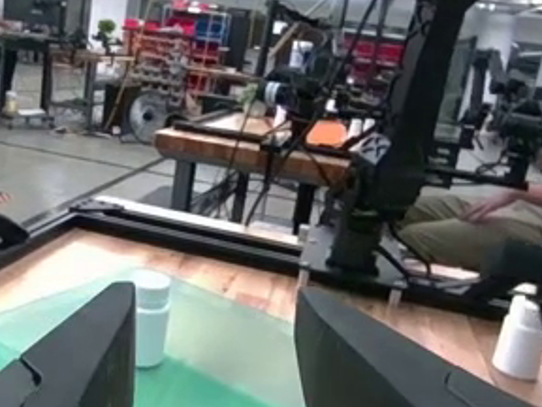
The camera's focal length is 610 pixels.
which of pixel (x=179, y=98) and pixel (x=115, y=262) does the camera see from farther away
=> pixel (x=179, y=98)
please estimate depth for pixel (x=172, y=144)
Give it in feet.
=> 5.6
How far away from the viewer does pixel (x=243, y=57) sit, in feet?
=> 15.6
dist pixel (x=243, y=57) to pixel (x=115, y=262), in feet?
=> 13.8
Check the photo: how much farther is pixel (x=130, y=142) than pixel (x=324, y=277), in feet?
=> 14.3
